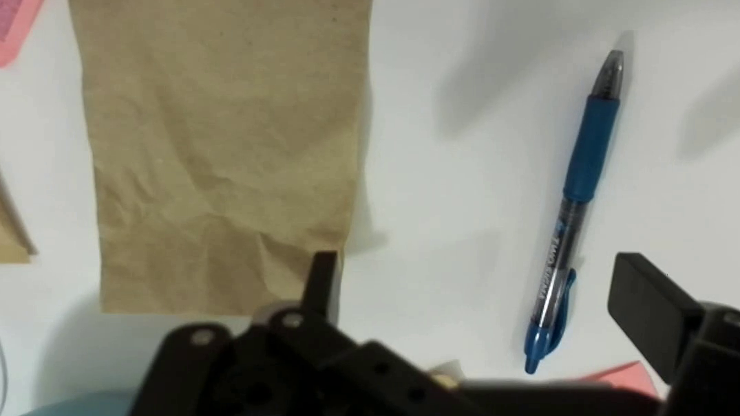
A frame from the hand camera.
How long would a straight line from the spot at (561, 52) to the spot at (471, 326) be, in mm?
Around 121 mm, point to point.
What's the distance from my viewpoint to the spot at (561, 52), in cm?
Looks like 17.4 cm.
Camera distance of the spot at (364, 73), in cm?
It's 18.1 cm away.
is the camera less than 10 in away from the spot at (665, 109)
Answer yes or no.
yes
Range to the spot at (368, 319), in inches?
9.0 in.
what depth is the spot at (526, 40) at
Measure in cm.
The camera is 17.3 cm from the spot at (526, 40).
